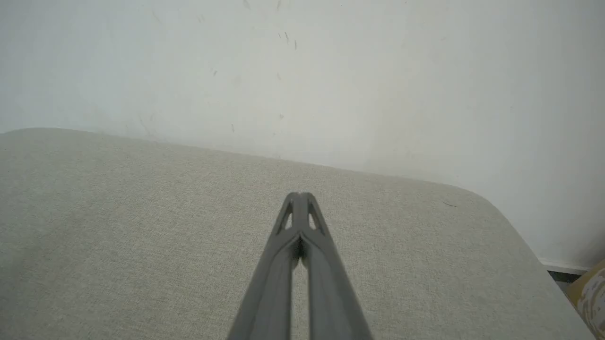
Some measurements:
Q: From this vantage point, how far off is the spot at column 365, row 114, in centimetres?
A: 50.8
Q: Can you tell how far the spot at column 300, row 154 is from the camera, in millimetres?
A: 592
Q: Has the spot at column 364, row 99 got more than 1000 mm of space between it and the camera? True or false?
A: false
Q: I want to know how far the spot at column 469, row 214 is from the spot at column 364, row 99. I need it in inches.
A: 11.3
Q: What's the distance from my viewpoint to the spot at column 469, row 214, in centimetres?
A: 37.1
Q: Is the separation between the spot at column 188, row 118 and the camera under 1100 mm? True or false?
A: true
